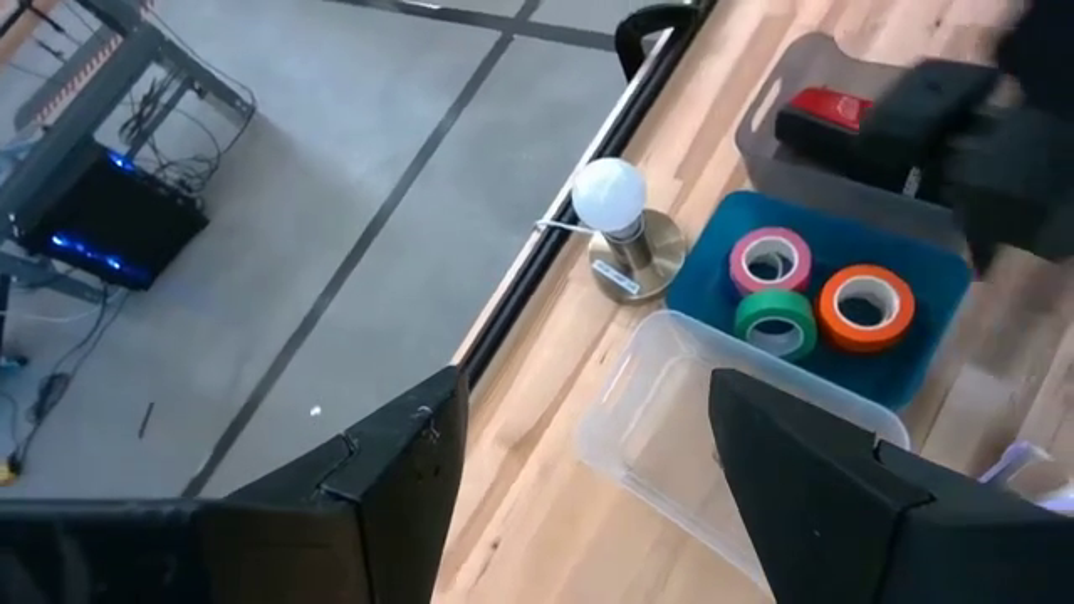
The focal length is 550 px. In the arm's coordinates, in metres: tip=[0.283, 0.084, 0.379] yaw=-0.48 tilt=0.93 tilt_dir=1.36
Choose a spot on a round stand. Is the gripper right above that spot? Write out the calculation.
Round stand: pixel (665, 255)
Spot straight below the gripper: (726, 568)
Gap right in the picture: about -0.008 m
Gap up in the picture: about 0.270 m
Picture right, in the arm's axes = (cos(yaw), sin(yaw)) = (cos(-0.48), sin(-0.48)) = (0.887, -0.462)
Picture up, in the arm's axes = (-sin(yaw), cos(yaw)) = (0.462, 0.887)
Move = gap right * picture right + gap up * picture up = -0.008 * (0.887, -0.462) + 0.270 * (0.462, 0.887) = (0.118, 0.243) m
New position = tip + move = (0.283, 0.084) + (0.118, 0.243) = (0.401, 0.327) m
Distance to move = sqrt(0.118^2 + 0.243^2) = 0.270 m
Lined up (within 0.02 m)? 0.270 >= 0.02, so no
